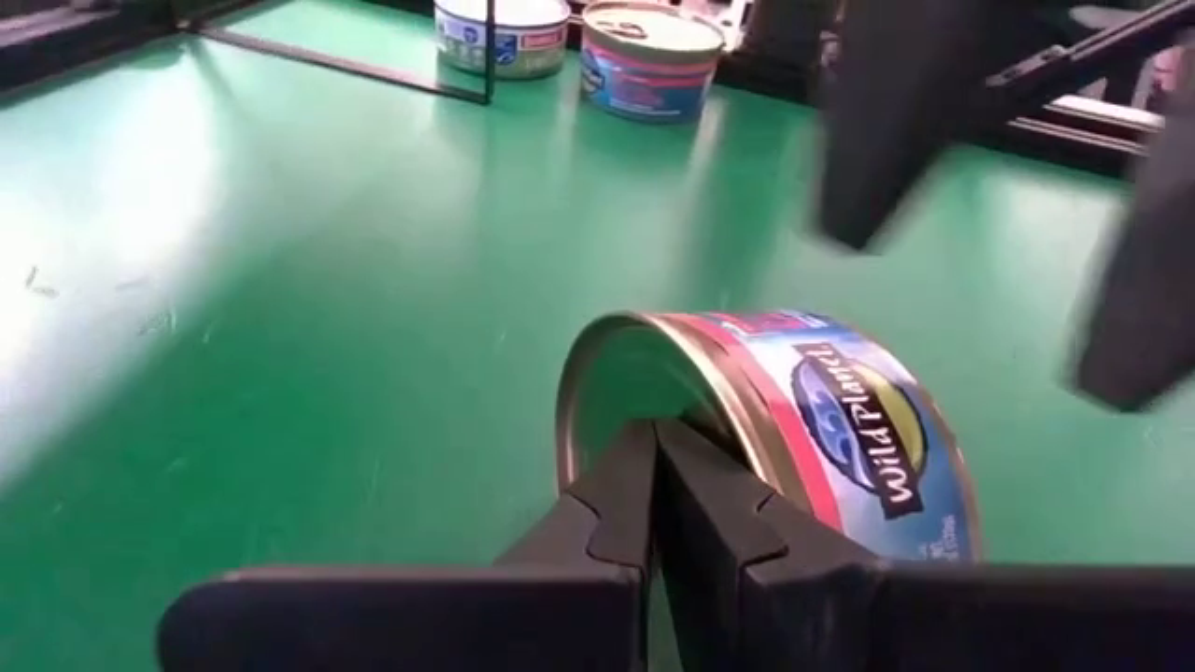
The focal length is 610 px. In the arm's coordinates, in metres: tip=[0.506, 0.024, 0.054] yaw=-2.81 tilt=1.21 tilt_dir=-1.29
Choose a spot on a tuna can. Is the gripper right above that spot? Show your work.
Tuna can: at (787, 385)
Where the gripper would land: (658, 447)
Gap right in the image ~ 0.017 m
Gap up in the image ~ -0.004 m
Image right, in the arm's axes = (cos(yaw), sin(yaw)) = (cos(-2.81), sin(-2.81)) = (-0.946, -0.326)
Image up, in the arm's axes = (-sin(yaw), cos(yaw)) = (0.326, -0.946)
Move = gap right * image right + gap up * image up = 0.017 * (-0.946, -0.326) + (-0.004) * (0.326, -0.946) = (-0.017, -0.002) m
Goal = tip + move = (0.506, 0.024) + (-0.017, -0.002) = (0.489, 0.022) m
Distance to move = sqrt((-0.017)**2 + (-0.002)**2) = 0.017 m
Lined up (within 0.02 m)? 0.017 < 0.02, so yes
